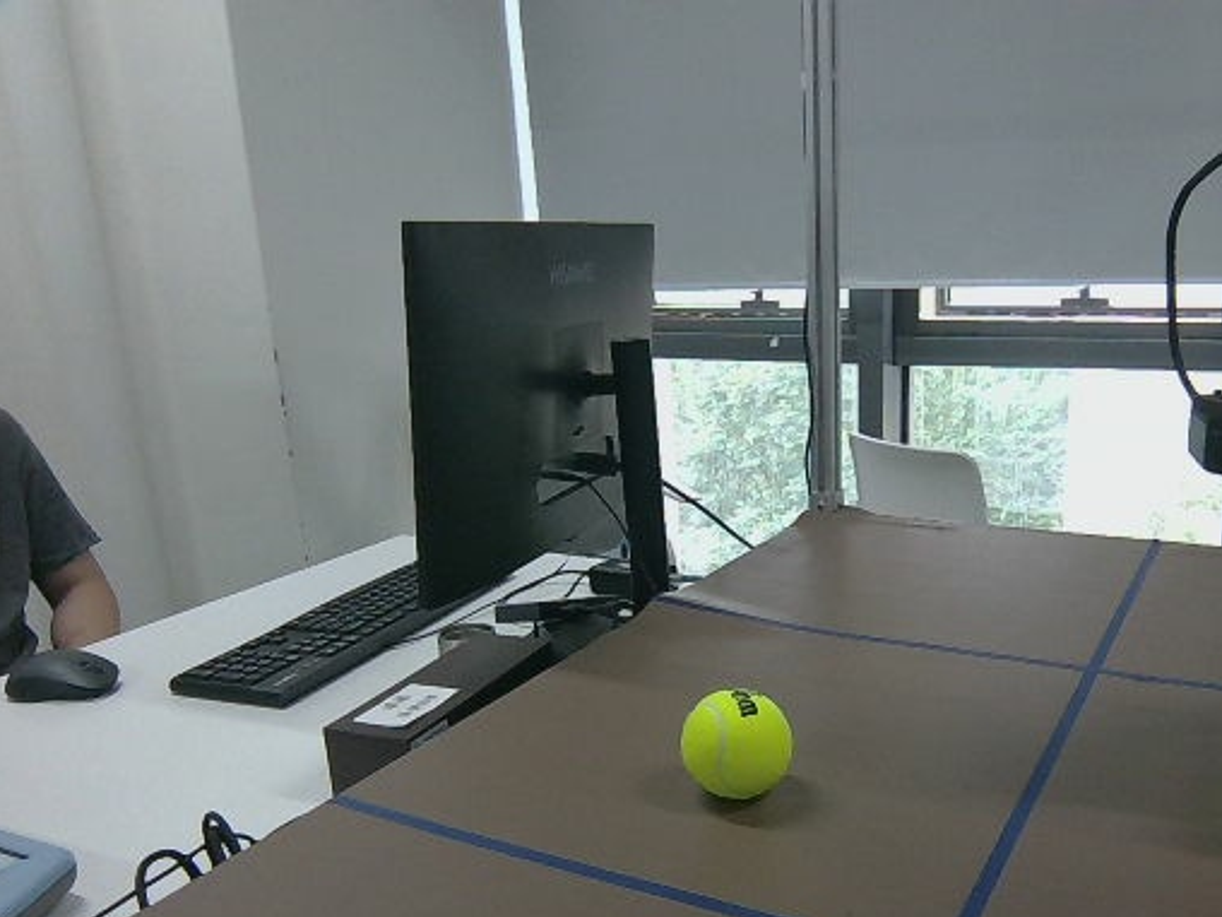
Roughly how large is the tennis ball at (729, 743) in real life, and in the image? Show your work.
Physical size ≈ 6.6 cm
Endpoints: (681, 743), (790, 743)
Size in the image = 790 - 681 = 109 px
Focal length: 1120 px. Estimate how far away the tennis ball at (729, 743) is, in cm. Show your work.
Depth = focal length · physical size / size in the image = 1120 · 6.6 / 109 = 67.8 cm
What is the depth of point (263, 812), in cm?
88.5
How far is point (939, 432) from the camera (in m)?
2.871
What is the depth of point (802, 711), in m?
0.814
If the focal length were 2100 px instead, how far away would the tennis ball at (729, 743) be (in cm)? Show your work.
Depth = focal length · physical size / size in the image = 2100 · 6.6 / 109 = 127.2 cm
